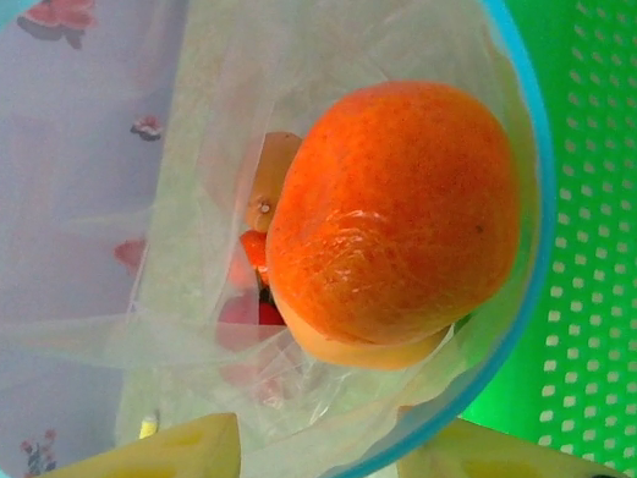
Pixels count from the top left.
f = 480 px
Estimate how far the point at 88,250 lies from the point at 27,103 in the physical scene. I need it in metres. roughly 0.194 metres
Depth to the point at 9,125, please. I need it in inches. roughly 21.8 inches
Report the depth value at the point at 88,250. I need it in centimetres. roughly 62.2 centimetres
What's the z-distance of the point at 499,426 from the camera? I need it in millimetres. roughly 133 millimetres
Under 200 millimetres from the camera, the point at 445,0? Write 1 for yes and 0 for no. 0
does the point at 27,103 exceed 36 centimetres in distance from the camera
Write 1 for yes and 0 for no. 1
